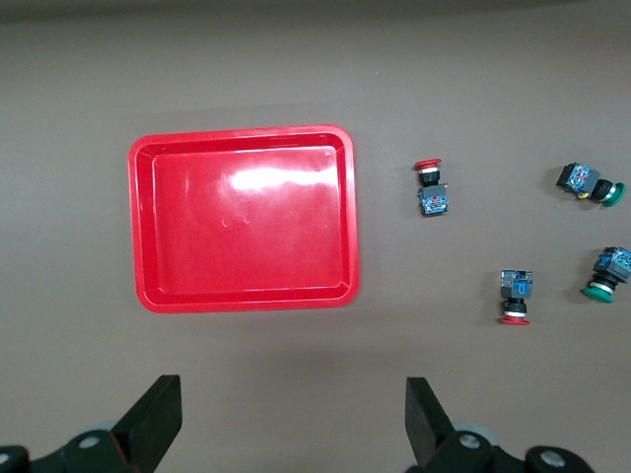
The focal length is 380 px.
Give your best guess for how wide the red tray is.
Approximately 326 millimeters.
